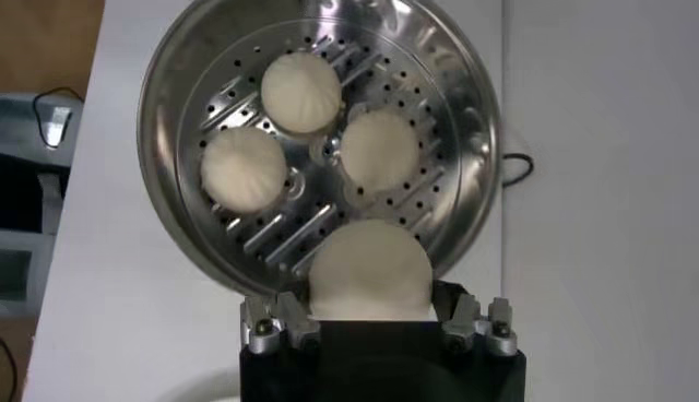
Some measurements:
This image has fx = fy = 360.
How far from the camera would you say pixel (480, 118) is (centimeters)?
Approx. 31.5 cm.
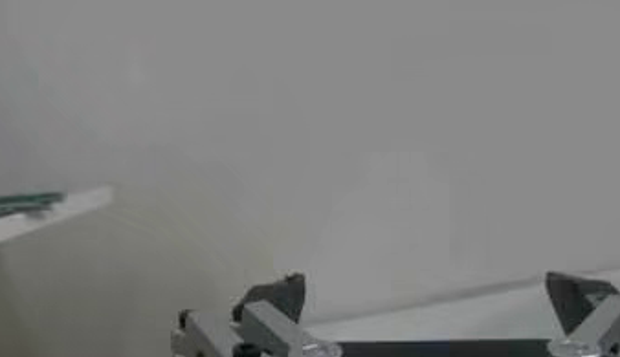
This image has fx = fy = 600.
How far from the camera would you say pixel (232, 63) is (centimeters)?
Approx. 69.8 cm.
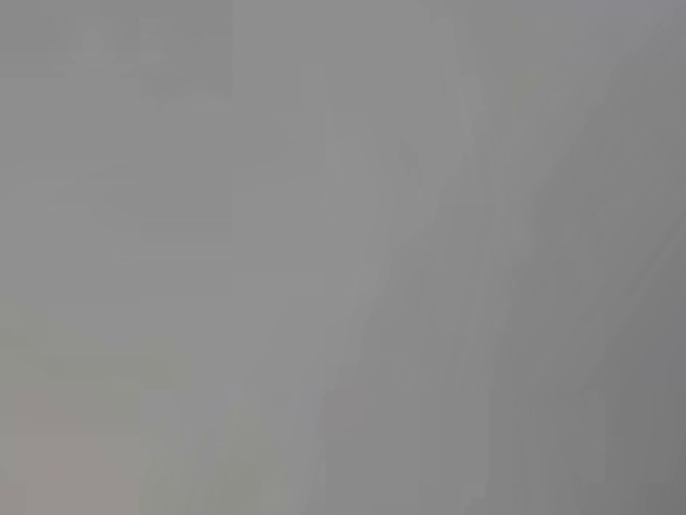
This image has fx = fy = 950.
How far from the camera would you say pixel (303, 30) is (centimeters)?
Approx. 61.7 cm.
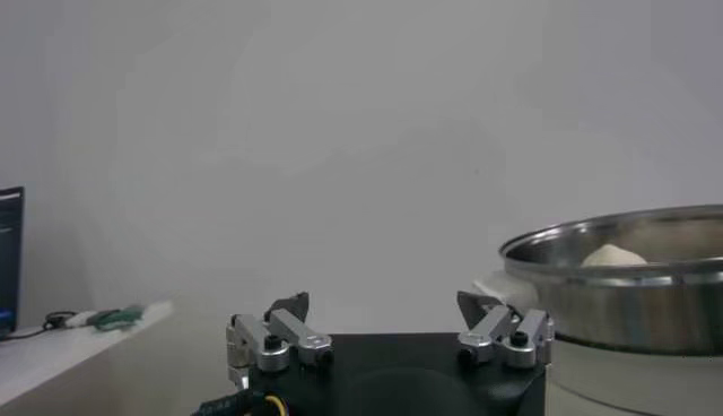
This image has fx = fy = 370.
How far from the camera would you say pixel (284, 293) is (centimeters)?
Approx. 72.0 cm.
